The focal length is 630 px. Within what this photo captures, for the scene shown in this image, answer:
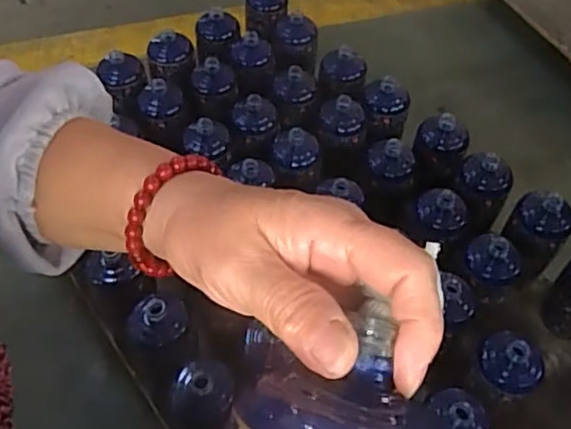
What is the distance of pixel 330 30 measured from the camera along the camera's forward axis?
1511mm

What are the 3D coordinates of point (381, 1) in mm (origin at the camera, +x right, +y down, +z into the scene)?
(243, -543, 1532)

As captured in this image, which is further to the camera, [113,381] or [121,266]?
[113,381]

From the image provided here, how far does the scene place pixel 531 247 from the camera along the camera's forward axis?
3.036 ft

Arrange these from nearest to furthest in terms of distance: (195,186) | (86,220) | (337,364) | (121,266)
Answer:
(337,364) < (195,186) < (86,220) < (121,266)

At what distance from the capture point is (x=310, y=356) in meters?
0.222

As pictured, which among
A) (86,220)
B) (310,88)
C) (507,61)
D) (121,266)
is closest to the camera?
(86,220)

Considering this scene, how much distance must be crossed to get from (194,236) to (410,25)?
1394 mm

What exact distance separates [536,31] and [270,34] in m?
0.691

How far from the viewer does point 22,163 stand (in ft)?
0.998

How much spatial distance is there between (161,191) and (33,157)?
0.075m

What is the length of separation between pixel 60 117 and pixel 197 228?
120 millimetres

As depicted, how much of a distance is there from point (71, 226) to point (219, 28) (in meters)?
0.874

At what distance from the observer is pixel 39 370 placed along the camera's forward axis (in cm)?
99.1

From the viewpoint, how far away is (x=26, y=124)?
11.74 inches

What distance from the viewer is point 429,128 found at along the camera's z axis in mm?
960

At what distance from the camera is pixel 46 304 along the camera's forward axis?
105.8cm

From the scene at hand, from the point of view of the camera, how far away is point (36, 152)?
0.998ft

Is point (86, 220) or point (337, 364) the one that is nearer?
point (337, 364)

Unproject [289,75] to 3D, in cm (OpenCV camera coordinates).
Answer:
(0.5, -23.2, 101.6)

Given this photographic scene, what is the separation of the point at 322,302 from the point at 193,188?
82mm

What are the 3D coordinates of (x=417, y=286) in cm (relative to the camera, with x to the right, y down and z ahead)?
(4.6, 2.4, 22.2)

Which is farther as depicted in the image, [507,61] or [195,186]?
[507,61]
